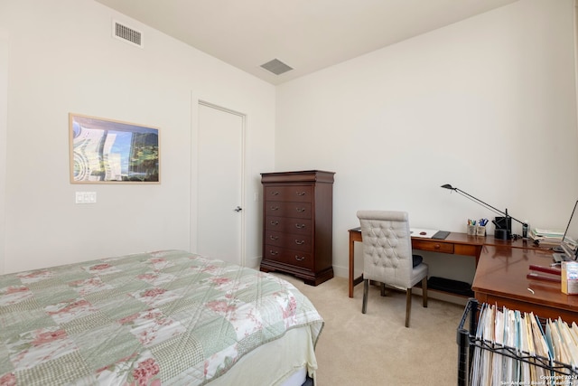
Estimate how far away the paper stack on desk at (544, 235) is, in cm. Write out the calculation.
Edges: (528, 233), (563, 237)
True size ≈ 28.5 cm
Size in the image = √((563 - 528)² + (237 - 233)²) = 35 px
Focal length ≈ 270 px
Distance from the camera = focal length × true size / size in the image = 270 × 28.5 / 35 = 219.9 cm
